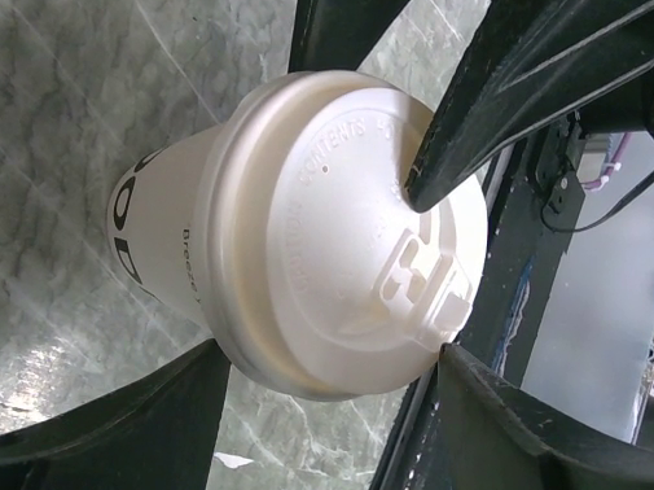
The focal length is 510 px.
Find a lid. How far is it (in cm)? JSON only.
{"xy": [354, 285], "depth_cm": 12.1}
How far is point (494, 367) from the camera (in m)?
0.416
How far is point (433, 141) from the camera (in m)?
0.122
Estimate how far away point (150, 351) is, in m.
0.215
